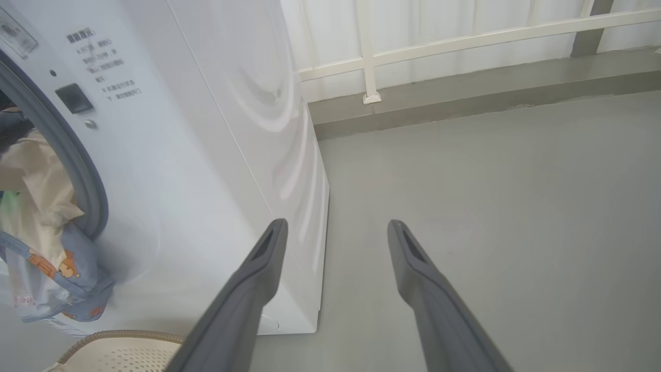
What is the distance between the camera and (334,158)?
96.8cm

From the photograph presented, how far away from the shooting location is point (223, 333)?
61 millimetres

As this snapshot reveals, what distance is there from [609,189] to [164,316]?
0.961 metres

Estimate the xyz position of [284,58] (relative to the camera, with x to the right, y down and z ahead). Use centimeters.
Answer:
(-8.7, -27.6, 47.1)

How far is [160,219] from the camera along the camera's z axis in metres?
0.265

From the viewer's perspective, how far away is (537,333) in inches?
15.29

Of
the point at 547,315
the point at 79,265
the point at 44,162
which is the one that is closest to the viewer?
the point at 44,162

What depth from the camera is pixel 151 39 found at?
0.543 ft

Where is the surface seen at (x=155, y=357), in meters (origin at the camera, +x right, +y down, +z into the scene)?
(-0.305, 0.263, 0.428)

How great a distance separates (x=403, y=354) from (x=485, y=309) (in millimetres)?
165

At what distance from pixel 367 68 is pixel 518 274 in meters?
0.906

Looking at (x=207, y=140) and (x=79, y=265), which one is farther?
(x=79, y=265)

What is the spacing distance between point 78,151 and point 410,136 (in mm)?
927

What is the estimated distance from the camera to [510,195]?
0.622m

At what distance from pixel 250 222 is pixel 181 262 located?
0.119m

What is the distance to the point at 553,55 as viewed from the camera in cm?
100.1

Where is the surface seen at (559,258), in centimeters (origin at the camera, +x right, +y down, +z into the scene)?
(43.6, 10.0, 47.2)

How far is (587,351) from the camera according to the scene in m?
0.352

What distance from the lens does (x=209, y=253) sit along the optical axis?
0.299 m

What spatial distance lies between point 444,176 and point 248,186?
2.043 feet

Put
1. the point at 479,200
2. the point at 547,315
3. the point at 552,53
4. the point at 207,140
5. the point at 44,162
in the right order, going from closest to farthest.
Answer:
the point at 207,140
the point at 44,162
the point at 547,315
the point at 479,200
the point at 552,53

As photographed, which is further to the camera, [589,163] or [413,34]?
[413,34]
